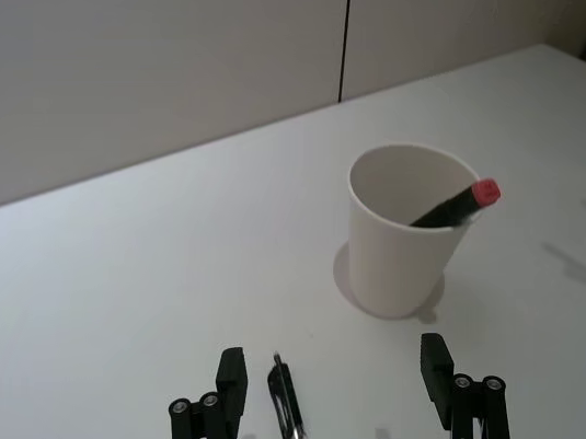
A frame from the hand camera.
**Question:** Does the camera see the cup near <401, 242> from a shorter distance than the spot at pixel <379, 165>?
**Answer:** Yes.

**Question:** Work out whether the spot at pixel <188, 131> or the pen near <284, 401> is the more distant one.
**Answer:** The spot at pixel <188, 131>.

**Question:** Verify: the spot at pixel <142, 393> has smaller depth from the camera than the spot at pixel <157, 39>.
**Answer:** Yes.

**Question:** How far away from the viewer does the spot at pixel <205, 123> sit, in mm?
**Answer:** 474 millimetres.

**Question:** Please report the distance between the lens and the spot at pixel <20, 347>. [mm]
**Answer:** 306 millimetres.

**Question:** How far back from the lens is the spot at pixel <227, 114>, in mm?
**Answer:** 482 millimetres.

